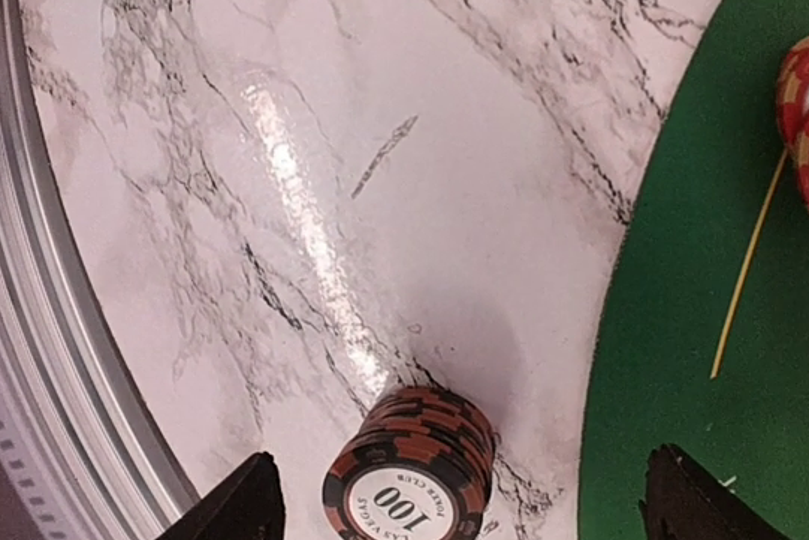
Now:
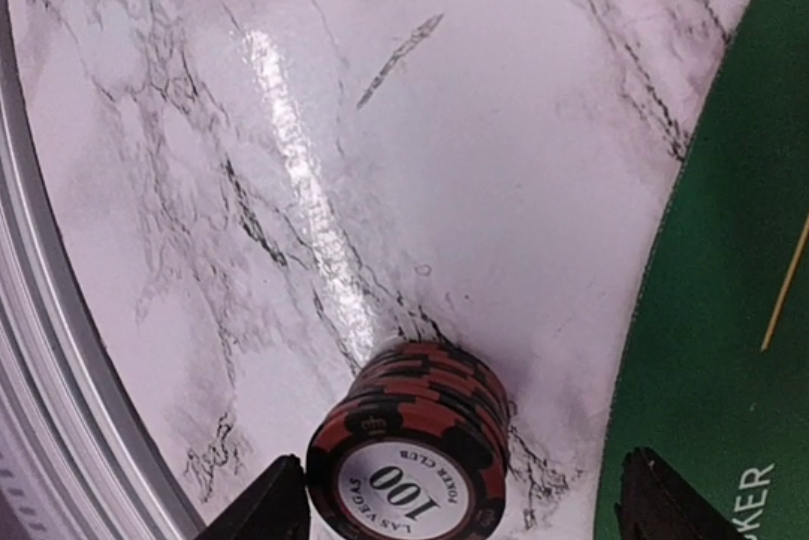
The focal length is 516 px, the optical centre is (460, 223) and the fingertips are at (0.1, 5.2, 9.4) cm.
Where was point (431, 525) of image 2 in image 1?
[424, 535]
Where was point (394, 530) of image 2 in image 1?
out of view
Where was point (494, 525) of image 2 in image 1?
[474, 534]
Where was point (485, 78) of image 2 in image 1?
[455, 168]
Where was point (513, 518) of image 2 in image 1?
[506, 533]
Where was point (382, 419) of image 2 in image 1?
[382, 450]
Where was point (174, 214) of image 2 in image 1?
[203, 289]
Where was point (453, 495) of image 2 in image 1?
[441, 510]
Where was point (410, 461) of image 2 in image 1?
[405, 483]
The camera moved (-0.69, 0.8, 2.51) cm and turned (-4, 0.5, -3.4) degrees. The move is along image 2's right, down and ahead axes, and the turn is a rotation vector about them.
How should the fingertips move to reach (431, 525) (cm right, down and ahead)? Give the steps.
Match in image 1: (424, 535)
Lens distortion: too large to triangulate
Depth ≈ 8.9 cm
Right of the camera ≈ -0.6 cm
Down from the camera ≈ 5.9 cm
From the fingertips = (right, down, depth) − fingertips = (-0.6, 5.9, 8.9) − (0.1, 5.2, 9.4) = (-0.7, 0.7, -0.5) cm
Between the fingers? yes
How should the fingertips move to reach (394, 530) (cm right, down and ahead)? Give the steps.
Match in image 1: out of view, so can't triangulate
Depth ≈ 9.1 cm
Right of the camera ≈ -1.3 cm
Down from the camera ≈ 6.1 cm
From the fingertips = (right, down, depth) − fingertips = (-1.3, 6.1, 9.1) − (0.1, 5.2, 9.4) = (-1.4, 0.9, -0.3) cm
Between the fingers? yes
